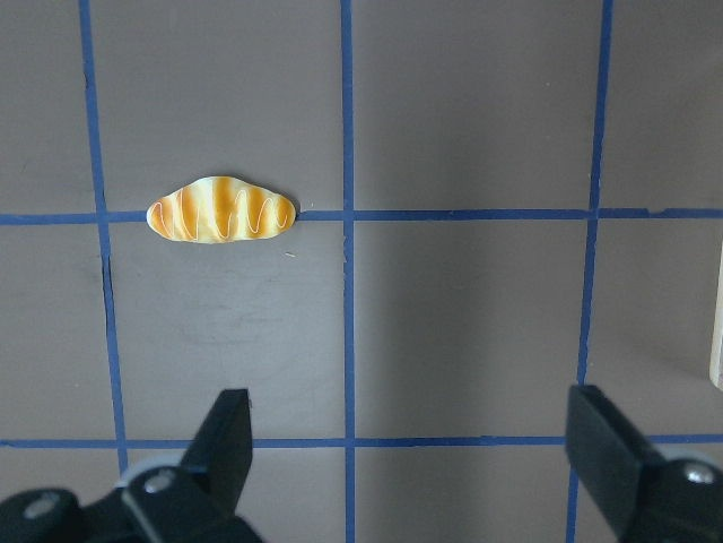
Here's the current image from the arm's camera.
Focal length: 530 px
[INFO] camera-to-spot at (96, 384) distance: 0.559 m
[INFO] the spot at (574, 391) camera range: 0.141 m
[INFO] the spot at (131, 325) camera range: 0.549 m
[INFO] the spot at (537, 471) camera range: 0.579 m
